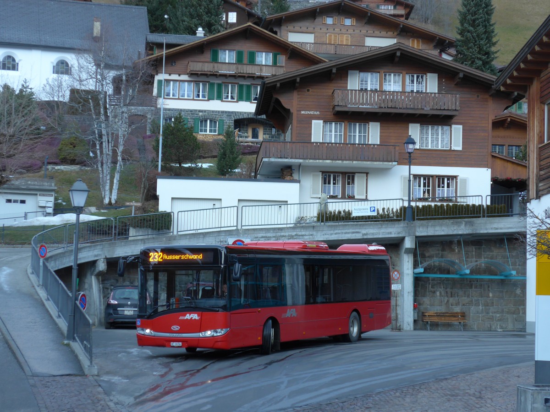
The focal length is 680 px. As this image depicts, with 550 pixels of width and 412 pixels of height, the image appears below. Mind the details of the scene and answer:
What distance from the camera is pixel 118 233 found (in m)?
29.3

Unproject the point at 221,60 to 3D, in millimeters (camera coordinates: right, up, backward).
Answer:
(-4935, 13336, -62312)

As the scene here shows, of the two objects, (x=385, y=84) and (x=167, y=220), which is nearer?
(x=167, y=220)

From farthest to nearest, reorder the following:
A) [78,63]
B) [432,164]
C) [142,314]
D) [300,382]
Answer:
[78,63]
[432,164]
[142,314]
[300,382]

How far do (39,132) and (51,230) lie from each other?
31.3 meters

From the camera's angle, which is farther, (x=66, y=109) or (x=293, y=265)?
(x=66, y=109)

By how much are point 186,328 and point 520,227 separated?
1905cm

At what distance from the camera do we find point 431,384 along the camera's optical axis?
11969 millimetres

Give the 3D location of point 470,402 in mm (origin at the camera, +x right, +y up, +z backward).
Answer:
(3009, -3031, -10492)

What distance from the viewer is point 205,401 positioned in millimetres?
10727

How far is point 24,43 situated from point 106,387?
7112cm

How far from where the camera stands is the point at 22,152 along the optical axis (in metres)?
44.3

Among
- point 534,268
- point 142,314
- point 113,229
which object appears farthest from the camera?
point 113,229

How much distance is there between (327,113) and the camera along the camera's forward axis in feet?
127

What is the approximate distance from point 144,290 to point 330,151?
74.8 ft

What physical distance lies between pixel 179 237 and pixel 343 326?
10.7 m

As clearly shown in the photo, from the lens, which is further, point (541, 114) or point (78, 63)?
point (78, 63)

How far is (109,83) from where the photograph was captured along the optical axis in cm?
5288

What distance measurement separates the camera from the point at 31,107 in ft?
159

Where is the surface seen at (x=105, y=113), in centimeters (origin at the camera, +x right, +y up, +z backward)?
(-1491, 813, -5988)

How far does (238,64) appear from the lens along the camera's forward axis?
61.5 m

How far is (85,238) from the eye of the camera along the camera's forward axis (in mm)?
28297

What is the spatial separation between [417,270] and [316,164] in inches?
411
